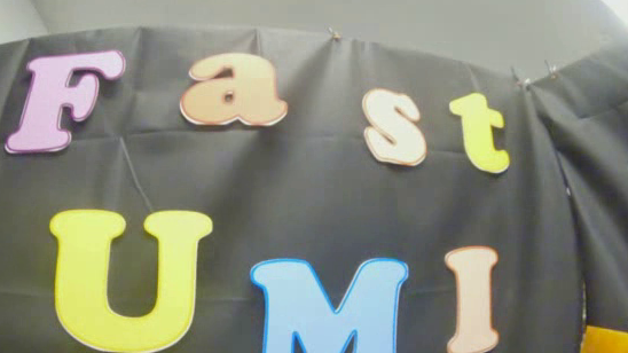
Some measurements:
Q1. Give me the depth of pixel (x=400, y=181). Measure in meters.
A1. 0.856 m.

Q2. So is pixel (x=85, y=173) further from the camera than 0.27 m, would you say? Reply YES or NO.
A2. YES.

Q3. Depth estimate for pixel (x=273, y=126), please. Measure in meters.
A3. 0.821 m.

